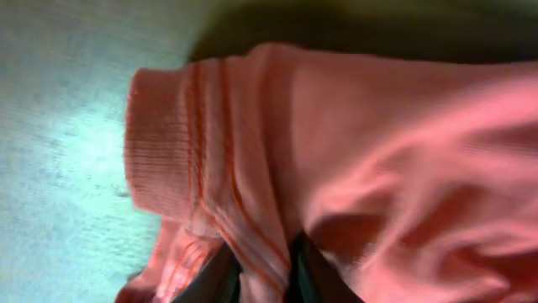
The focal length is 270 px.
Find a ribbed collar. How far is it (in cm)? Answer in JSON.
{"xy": [160, 143], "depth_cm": 8.3}
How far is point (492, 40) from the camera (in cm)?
7.6
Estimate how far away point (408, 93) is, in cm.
8.1
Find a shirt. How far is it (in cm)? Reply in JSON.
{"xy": [378, 143], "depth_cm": 8.5}
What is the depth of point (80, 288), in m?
0.17
